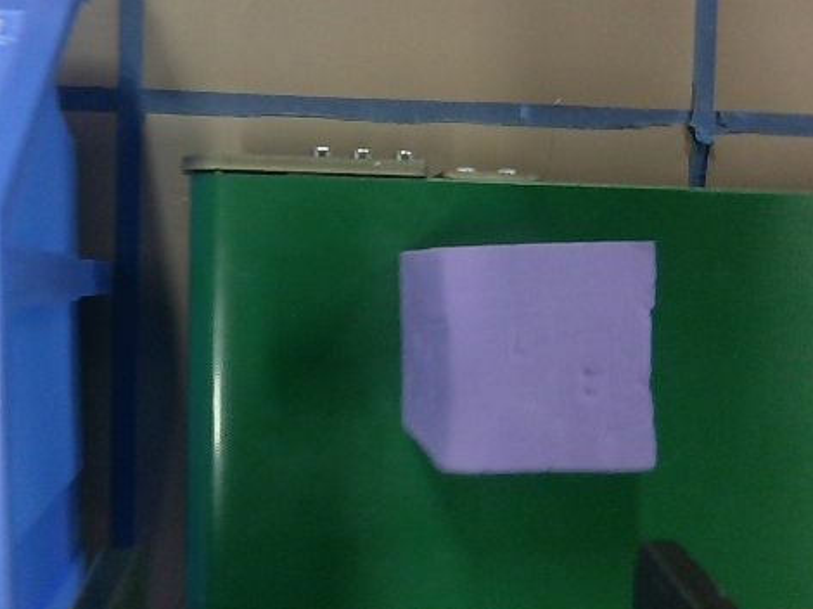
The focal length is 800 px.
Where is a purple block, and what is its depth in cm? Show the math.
Pixel: (530, 357)
Endpoints: (528, 244), (528, 473)
Span in pixels = 473 - 244 = 229 px
Real span ≈ 6.5 cm
Depth = focal length · real span / span in pixels = 800 · 6.5 / 229 = 22.7 cm
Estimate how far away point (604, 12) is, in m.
0.340
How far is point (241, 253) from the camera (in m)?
0.263
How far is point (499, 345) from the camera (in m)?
0.226
